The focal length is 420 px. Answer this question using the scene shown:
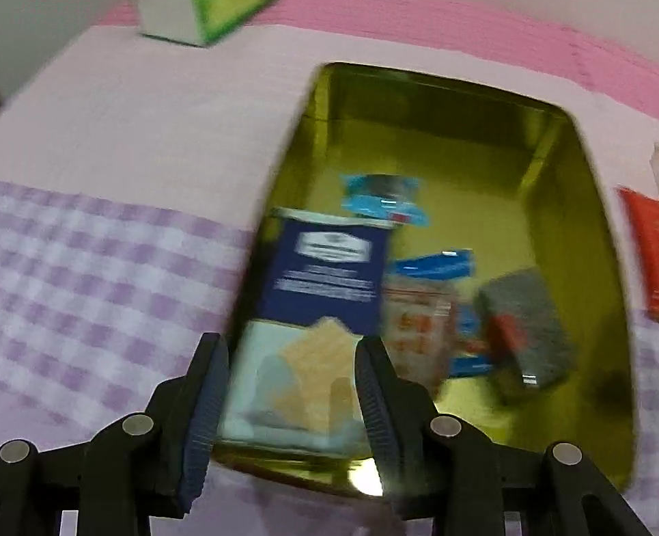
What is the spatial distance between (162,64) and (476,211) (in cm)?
29.5

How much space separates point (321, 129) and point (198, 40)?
0.589 feet

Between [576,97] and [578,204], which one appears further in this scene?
[576,97]

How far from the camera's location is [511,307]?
0.612 ft

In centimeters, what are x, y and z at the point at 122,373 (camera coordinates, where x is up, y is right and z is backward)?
(-5.4, -10.1, -18.6)

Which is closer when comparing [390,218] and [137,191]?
[390,218]

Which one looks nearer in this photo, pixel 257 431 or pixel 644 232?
pixel 257 431

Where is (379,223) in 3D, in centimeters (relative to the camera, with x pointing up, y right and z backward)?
(2.2, 2.5, -20.5)

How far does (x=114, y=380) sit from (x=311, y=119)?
0.19 meters

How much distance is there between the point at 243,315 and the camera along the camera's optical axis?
171mm

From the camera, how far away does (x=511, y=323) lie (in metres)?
0.18

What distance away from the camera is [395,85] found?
251 millimetres

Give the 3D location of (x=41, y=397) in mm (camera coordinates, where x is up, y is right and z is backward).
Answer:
(-72, -147, -175)

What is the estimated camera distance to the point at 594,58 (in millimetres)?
373

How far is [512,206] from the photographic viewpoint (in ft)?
0.82

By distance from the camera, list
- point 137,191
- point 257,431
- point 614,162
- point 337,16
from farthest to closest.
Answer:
point 337,16 → point 614,162 → point 137,191 → point 257,431

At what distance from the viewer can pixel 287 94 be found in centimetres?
30.2

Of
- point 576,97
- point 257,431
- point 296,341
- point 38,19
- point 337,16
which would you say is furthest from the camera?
point 38,19

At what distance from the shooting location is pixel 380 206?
0.21 metres

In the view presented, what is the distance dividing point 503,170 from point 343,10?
259 mm

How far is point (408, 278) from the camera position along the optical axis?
180 mm

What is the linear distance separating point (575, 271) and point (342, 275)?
0.14 m
